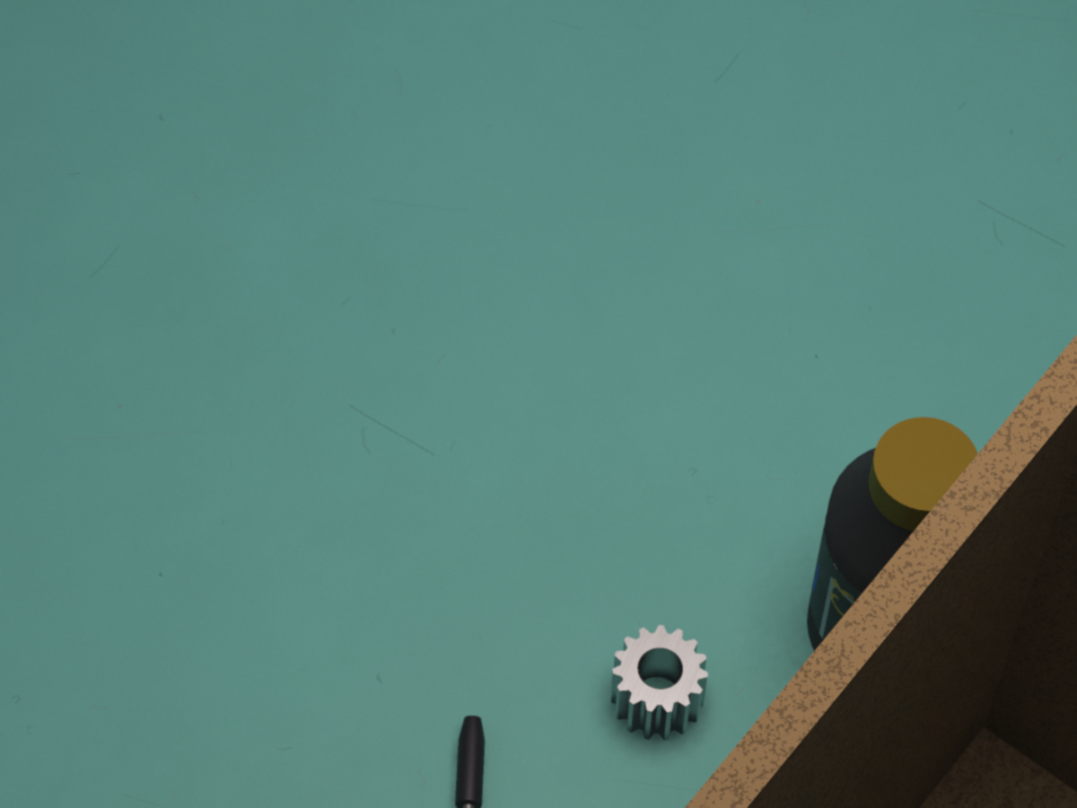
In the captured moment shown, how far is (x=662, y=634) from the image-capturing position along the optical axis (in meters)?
0.91

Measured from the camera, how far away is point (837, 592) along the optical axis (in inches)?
34.85

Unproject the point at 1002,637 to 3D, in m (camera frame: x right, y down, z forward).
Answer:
(0.131, 0.066, 0.843)

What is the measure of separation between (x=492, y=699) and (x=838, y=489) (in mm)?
131

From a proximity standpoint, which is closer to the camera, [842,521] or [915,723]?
[915,723]

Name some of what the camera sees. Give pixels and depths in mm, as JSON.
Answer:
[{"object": "gear", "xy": [661, 663], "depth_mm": 918}]

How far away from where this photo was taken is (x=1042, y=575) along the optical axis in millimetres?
823

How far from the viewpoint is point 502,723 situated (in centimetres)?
91.9

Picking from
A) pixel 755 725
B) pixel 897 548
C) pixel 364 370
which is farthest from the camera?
pixel 364 370

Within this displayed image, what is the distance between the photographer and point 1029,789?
906 millimetres

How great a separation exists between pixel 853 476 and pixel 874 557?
2.6 centimetres

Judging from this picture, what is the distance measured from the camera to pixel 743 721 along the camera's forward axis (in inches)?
36.22

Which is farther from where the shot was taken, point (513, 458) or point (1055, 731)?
point (513, 458)

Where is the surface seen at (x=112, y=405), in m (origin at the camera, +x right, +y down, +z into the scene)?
(-0.138, 0.000, 0.973)

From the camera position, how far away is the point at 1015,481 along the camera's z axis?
715 millimetres

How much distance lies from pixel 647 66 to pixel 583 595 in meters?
0.20

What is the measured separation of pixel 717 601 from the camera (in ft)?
3.08

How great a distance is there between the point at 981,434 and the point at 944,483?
0.435ft
